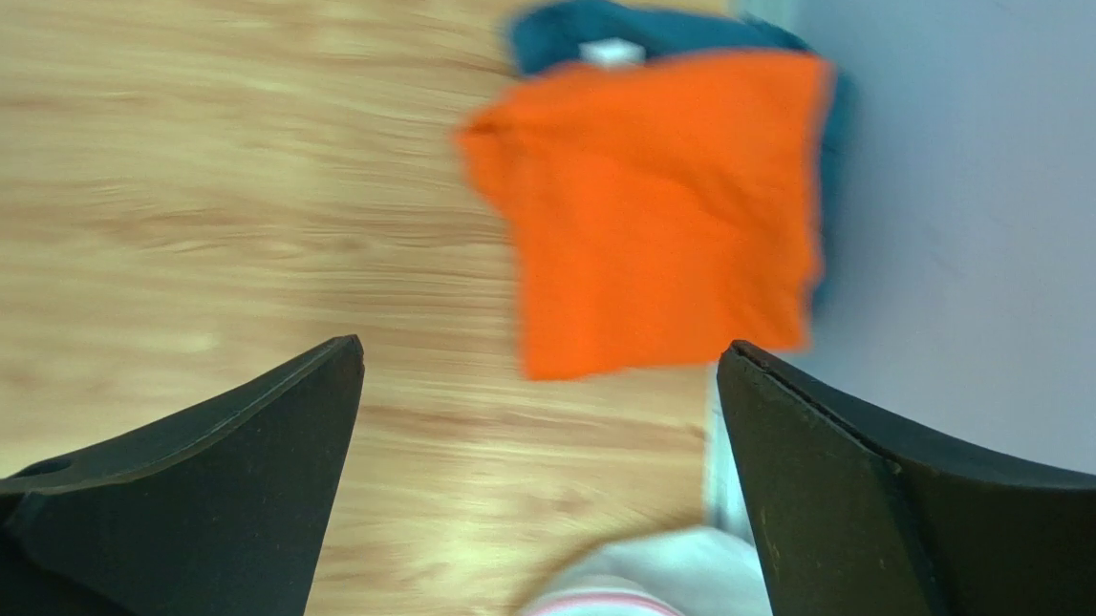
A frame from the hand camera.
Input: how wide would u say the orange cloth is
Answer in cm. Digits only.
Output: 20.7
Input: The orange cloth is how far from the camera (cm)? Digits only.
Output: 42.3
